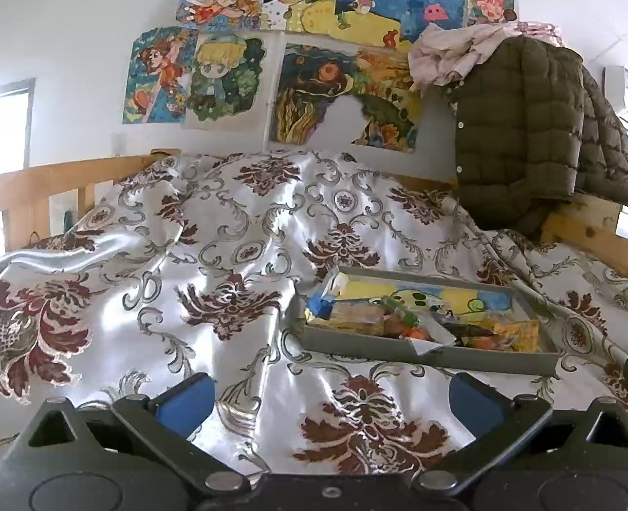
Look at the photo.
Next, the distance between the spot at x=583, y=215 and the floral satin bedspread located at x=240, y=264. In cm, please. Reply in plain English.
A string stretched from the spot at x=583, y=215 to the floral satin bedspread located at x=240, y=264 would measure 76.6 cm.
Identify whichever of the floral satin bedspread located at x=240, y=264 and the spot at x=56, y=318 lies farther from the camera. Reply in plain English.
When the floral satin bedspread located at x=240, y=264 and the spot at x=56, y=318 are compared by camera distance, the farther is the floral satin bedspread located at x=240, y=264.
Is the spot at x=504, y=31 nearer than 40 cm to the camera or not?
No
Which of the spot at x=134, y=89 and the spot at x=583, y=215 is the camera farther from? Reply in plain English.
Of the pair the spot at x=134, y=89 and the spot at x=583, y=215, the one farther out is the spot at x=134, y=89.
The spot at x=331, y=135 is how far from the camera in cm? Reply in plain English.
From the lens, the spot at x=331, y=135 is about 122.1 cm away.
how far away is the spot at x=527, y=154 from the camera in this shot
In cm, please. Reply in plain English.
The spot at x=527, y=154 has a depth from the camera of 80.2 cm.
